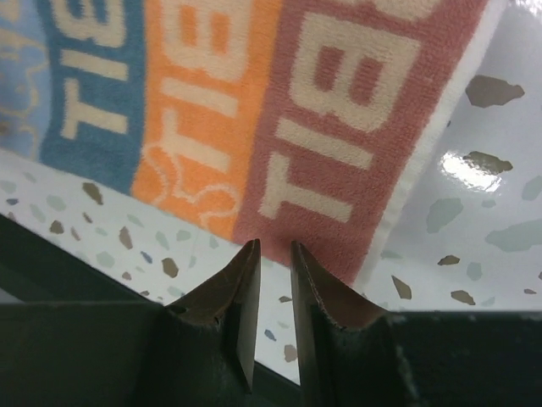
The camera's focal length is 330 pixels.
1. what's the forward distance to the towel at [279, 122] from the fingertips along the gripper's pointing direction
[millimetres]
37mm.
